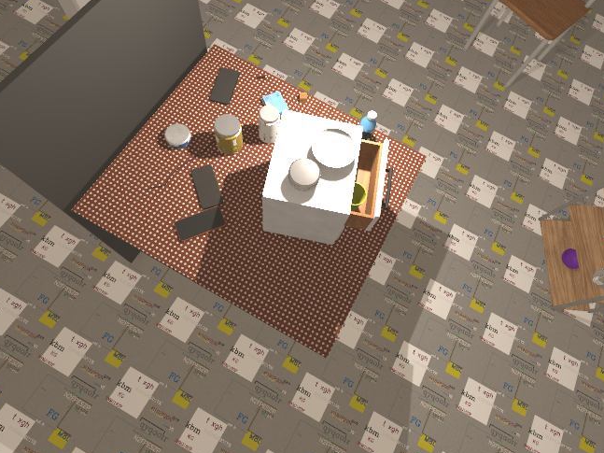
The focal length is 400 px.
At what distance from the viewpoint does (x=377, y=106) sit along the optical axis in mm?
2483

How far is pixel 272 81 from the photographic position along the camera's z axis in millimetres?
1524

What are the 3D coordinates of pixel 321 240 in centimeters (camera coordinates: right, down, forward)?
(6.5, 4.5, 131.6)

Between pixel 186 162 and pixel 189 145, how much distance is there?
0.071 meters

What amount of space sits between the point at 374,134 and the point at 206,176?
62.9cm

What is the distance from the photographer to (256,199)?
136.6 cm

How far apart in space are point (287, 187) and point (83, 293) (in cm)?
141.9

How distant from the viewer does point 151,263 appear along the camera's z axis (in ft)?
6.743

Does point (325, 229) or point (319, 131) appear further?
point (325, 229)

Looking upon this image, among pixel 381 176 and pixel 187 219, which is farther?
pixel 187 219

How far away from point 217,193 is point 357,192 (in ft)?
1.551

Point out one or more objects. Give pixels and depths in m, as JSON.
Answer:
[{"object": "can", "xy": [177, 135], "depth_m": 1.377}, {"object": "bowl", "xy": [334, 148], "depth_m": 1.122}, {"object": "box", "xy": [275, 101], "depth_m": 1.465}]

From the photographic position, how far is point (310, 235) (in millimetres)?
1292

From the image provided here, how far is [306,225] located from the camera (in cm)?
120.8

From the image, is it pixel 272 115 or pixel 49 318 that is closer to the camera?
pixel 272 115

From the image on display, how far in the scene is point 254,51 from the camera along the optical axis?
8.307 feet

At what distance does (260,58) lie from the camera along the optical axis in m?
2.520

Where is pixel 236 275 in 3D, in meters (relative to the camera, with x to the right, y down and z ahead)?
(-0.203, 0.151, 1.279)
